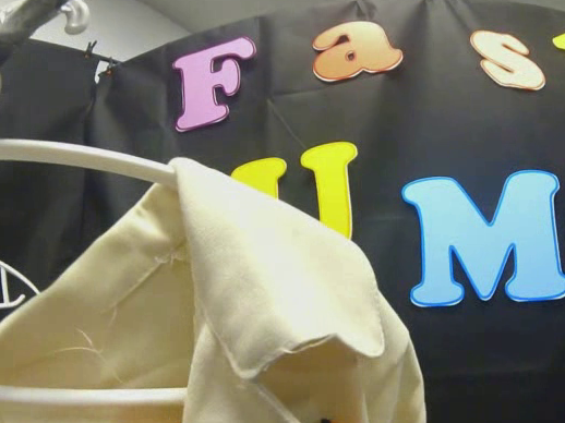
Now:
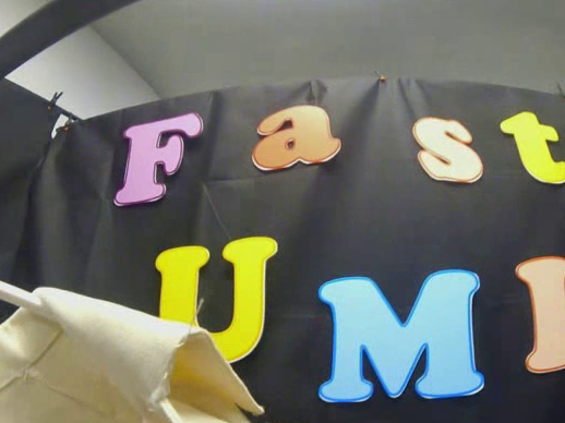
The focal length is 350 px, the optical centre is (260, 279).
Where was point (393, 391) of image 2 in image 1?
[483, 294]
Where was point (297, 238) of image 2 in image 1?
[373, 142]
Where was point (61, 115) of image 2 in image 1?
[101, 61]
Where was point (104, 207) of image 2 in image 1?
[166, 135]
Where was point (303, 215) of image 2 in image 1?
[376, 120]
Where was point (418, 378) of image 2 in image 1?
[507, 280]
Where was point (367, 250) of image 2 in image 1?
[444, 152]
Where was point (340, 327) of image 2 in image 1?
[428, 228]
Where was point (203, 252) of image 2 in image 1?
[279, 163]
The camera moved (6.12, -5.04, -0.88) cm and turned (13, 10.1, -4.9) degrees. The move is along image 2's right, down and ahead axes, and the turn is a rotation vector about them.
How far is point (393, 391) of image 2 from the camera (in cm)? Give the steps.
In image 1: (483, 294)
Lens distortion: too large to triangulate
Estimated depth ≈ 67.1 cm
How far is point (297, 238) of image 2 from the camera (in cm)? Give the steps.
In image 1: (373, 142)
Lens distortion: too large to triangulate
Estimated depth ≈ 79.0 cm
